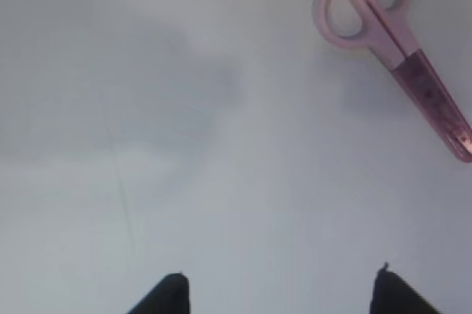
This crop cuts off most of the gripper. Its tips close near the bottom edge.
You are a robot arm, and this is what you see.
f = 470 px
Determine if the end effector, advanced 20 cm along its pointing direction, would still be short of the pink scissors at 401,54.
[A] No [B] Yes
A

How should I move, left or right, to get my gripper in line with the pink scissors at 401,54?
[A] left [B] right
B

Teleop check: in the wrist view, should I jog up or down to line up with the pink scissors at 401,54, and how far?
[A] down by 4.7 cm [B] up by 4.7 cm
B

